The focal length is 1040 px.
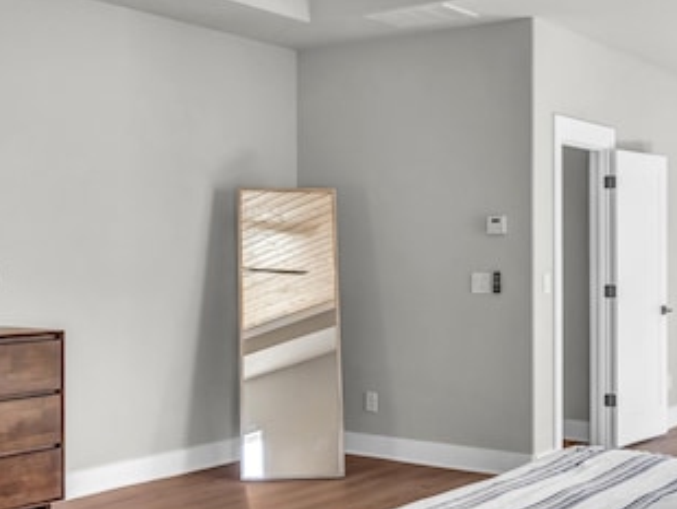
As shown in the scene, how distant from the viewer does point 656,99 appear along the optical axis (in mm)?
7188

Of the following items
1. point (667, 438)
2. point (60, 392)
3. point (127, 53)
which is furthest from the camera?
point (667, 438)

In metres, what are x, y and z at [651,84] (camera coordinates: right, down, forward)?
(2.15, -1.17, 7.12)

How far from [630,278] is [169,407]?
296cm

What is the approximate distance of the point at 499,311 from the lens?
5.89 m

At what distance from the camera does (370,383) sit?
254 inches

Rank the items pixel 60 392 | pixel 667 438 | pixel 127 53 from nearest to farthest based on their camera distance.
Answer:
pixel 60 392, pixel 127 53, pixel 667 438

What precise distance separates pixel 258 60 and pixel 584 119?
2016 mm

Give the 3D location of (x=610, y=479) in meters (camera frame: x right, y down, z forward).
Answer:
(0.80, 0.66, 3.03)

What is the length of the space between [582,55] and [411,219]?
1.42m

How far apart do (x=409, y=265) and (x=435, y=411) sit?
2.93 ft

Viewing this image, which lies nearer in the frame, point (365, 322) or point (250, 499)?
point (250, 499)

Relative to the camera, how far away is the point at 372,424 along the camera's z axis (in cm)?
644

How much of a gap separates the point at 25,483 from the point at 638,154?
4249mm

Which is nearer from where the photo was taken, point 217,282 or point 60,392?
point 60,392

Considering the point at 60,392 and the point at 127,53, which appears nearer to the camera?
the point at 60,392

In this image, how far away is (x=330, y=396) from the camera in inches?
236

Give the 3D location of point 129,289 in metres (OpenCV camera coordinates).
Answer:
(-1.13, 0.19, 5.69)

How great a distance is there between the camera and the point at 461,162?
6054 mm

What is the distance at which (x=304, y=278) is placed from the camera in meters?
6.09

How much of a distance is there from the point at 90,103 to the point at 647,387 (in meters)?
3.91

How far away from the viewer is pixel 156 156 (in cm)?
584

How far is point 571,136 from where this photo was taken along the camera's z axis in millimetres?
6066
